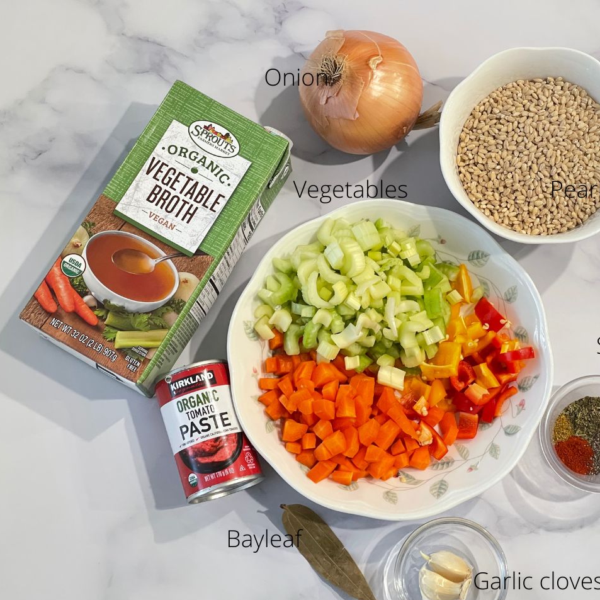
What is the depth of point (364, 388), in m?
0.570
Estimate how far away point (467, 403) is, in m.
0.579
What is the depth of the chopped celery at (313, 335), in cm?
56.9
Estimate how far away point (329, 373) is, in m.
0.569
